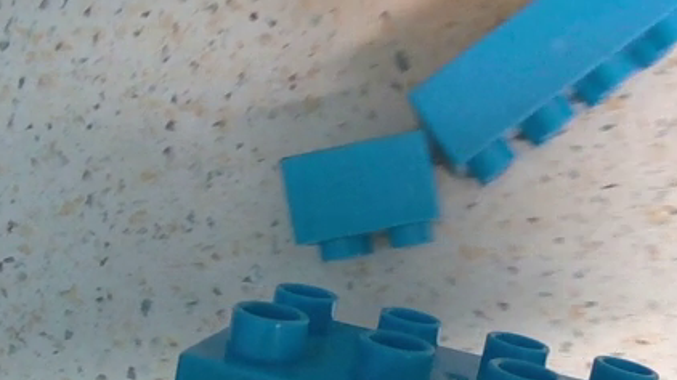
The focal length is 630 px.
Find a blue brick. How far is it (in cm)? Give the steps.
Location: (356, 191)
Opposite edges: (291, 211), (436, 184)
Size in pixels = √((436 − 291)² + (211 − 184)²) = 147 px
True size ≈ 3.2 cm
Depth = focal length × true size ÷ size in pixels = 630 × 3.2 ÷ 147 = 13.7 cm
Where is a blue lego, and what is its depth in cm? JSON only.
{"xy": [602, 24], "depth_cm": 12.9}
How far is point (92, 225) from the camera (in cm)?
16.9
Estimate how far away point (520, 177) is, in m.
0.161
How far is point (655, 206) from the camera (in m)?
0.159
